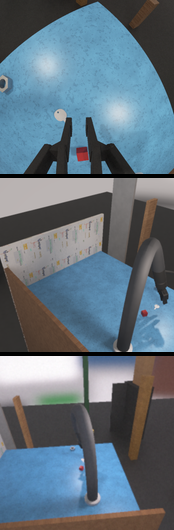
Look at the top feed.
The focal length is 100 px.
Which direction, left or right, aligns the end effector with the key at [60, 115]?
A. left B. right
A.
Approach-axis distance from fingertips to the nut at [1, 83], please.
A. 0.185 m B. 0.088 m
B.
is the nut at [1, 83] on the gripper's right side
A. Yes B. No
B.
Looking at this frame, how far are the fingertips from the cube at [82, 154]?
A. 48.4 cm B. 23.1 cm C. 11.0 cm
C.
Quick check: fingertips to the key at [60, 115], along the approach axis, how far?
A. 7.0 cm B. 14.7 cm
A.
